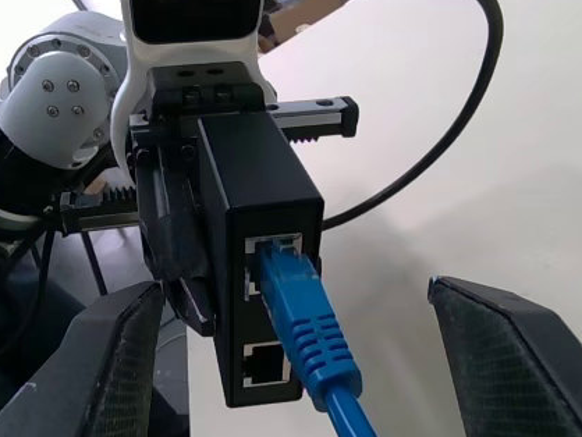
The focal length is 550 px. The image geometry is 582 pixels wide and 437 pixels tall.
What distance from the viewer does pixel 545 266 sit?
0.237m

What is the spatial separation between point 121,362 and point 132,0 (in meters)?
0.116

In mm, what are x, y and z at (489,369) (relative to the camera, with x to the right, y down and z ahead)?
(29, 22, 82)

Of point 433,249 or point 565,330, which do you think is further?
point 433,249

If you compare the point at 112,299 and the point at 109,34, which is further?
the point at 109,34

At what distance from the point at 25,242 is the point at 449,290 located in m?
0.263

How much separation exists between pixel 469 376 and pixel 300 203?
0.150 ft

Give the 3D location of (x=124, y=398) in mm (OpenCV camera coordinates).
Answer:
(-23, 24, 72)

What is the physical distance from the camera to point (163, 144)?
16.4 centimetres

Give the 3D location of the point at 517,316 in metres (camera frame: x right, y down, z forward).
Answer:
(0.032, 0.014, 0.079)

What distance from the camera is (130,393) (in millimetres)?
74

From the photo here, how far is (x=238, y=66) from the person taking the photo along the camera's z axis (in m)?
0.179

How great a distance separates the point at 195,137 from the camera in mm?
165

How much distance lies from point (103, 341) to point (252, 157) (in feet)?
0.217

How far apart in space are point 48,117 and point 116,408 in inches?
8.10

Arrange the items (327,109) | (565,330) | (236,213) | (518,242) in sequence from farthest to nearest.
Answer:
(518,242), (327,109), (236,213), (565,330)

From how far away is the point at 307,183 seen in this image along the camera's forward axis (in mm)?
120

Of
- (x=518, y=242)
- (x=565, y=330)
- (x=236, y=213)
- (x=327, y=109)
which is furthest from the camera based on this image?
(x=518, y=242)

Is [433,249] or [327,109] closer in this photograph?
[327,109]

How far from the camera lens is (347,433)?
80 millimetres

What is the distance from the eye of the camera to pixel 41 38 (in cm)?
23.2

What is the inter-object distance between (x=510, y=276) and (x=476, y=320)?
6.57 inches

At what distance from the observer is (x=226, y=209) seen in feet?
0.363
